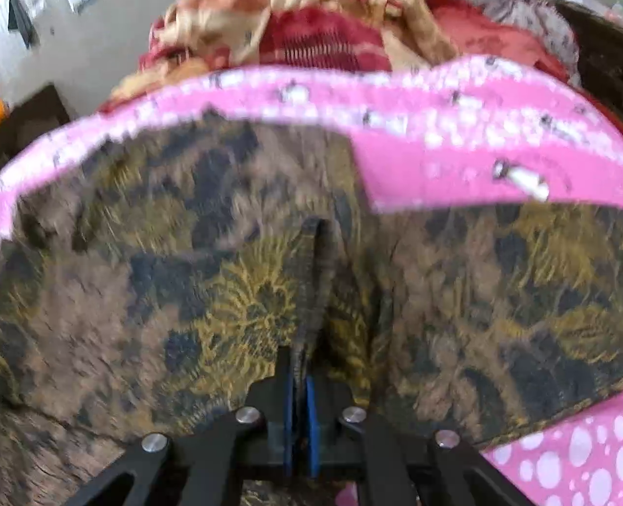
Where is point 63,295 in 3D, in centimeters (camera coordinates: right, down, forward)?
(-19.9, 2.9, 17.8)

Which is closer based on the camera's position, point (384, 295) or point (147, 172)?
point (384, 295)

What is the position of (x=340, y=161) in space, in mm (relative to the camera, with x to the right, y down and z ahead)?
(18, -55, 173)

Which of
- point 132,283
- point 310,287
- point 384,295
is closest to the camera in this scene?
point 310,287

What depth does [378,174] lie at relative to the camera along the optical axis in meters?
0.188

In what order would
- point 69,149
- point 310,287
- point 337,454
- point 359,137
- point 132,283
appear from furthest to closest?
point 69,149
point 359,137
point 132,283
point 310,287
point 337,454

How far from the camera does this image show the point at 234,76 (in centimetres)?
34.5

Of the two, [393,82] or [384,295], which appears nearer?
[384,295]

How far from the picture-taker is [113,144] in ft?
0.790

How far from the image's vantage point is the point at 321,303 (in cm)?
10.9

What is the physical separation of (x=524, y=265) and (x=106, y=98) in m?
1.704

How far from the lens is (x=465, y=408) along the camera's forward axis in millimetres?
113

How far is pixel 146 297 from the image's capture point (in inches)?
6.34

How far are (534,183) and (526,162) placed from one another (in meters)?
0.024

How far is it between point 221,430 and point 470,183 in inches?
7.45

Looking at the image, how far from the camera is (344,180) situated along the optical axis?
16.5cm

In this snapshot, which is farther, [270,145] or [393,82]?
[393,82]

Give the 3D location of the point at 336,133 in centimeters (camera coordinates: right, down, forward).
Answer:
(1.7, -8.0, 18.8)

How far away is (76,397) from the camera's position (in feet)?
0.439

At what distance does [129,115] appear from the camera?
304 mm

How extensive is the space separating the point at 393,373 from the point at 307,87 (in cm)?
29.4

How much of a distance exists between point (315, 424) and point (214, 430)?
28 millimetres

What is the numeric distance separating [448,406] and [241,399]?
0.320 feet
